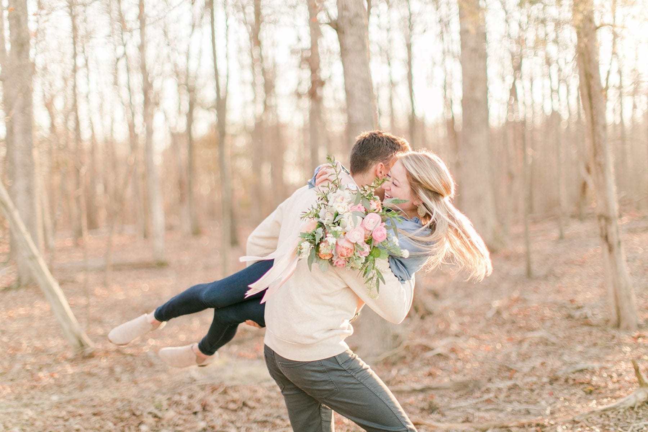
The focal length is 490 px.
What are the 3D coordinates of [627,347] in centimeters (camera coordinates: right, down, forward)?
(306, 132, 495)

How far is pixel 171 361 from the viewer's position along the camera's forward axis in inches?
131

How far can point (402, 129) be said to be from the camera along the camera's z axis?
35.4 m

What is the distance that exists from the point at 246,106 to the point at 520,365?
22.8 metres

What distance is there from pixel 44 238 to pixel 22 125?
1302 cm

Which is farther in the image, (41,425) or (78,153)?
(78,153)

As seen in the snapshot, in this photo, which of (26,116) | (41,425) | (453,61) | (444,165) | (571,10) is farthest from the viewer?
(453,61)

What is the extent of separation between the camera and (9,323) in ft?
24.8

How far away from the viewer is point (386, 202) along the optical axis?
7.32 feet

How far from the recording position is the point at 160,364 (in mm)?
5801

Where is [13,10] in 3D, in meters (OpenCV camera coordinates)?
(-3.13, -2.07, 4.95)

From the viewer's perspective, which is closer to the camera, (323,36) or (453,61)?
(323,36)

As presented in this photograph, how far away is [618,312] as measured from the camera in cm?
552

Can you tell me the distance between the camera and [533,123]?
22.8 metres

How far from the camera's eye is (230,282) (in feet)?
9.32

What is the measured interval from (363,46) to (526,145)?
20.4 ft

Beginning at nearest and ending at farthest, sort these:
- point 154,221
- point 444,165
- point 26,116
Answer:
point 444,165
point 26,116
point 154,221

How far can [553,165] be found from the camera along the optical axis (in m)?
27.3

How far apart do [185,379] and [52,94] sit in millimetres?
6020

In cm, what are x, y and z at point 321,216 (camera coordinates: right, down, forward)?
(-1, 0, 221)

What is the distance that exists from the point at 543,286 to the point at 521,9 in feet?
15.5

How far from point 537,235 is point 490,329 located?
1043 centimetres
